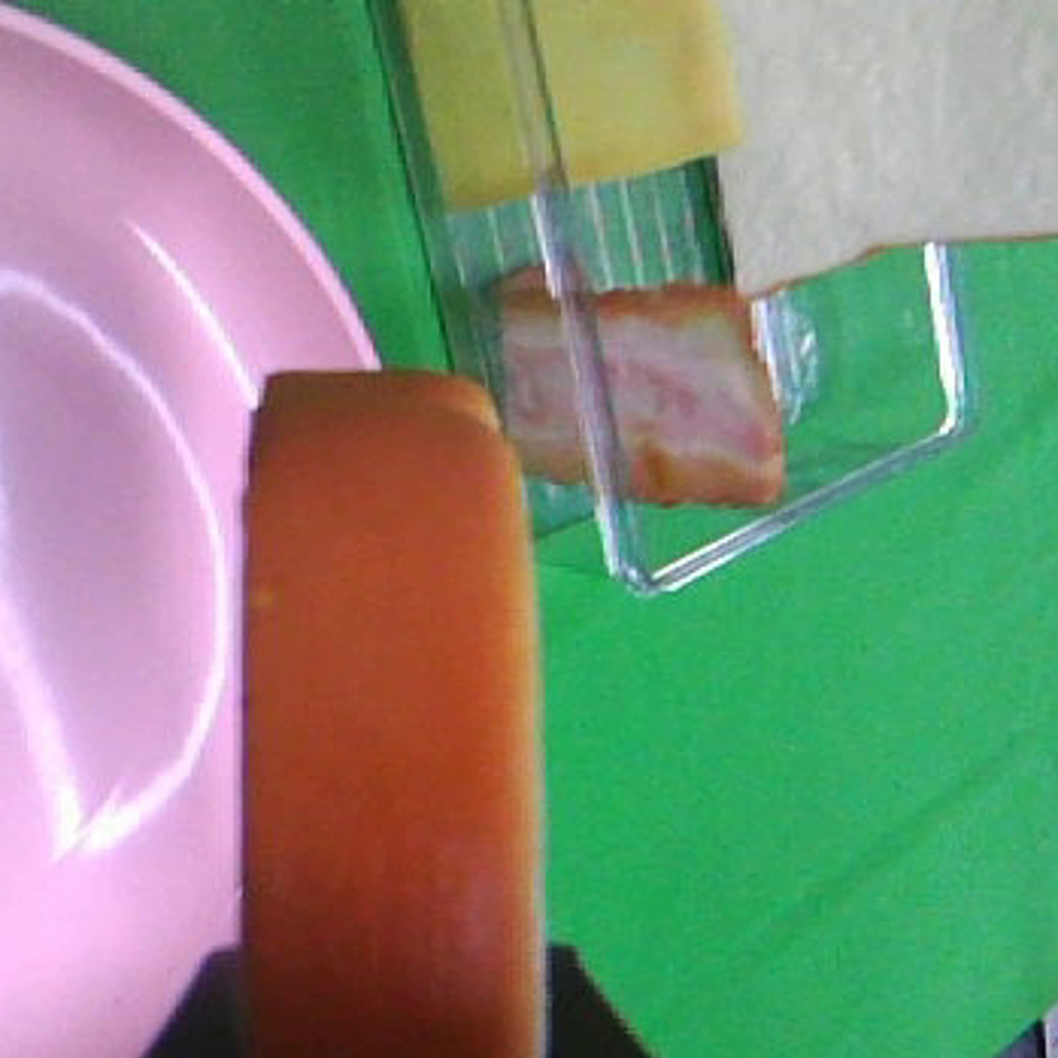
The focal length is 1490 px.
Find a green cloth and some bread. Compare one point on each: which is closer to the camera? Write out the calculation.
Green cloth: at (883, 774), depth ~ 47.2 cm
Bread: at (392, 926), depth ~ 8.6 cm
Comparison: 8.6 < 47.2
Closer: bread
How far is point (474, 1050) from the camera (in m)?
0.087
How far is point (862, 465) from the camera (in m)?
0.385
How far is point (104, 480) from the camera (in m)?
0.289
